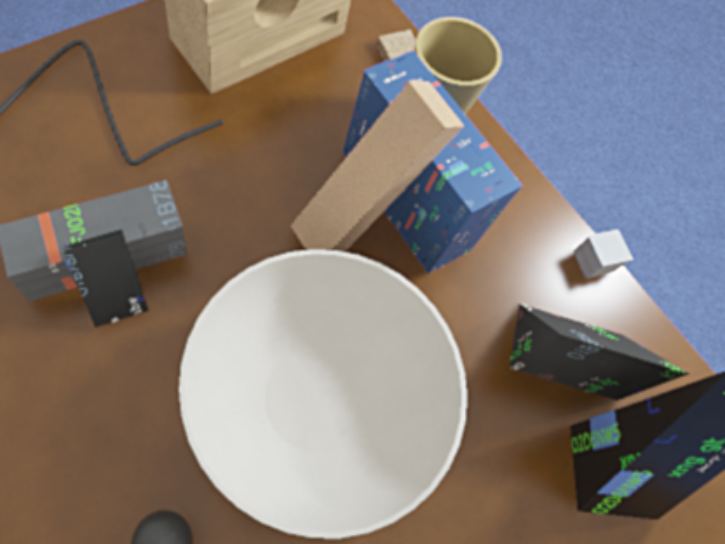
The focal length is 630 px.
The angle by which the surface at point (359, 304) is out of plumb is 42°.
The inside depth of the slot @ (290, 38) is 0.9 centimetres.
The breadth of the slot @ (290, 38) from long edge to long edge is 2.0 centimetres.
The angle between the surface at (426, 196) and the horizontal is 90°.
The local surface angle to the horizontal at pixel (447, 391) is 70°.
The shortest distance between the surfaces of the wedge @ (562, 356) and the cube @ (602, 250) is 4.1 centimetres.
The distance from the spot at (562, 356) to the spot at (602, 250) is 12.2 centimetres.
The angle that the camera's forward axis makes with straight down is 26°.
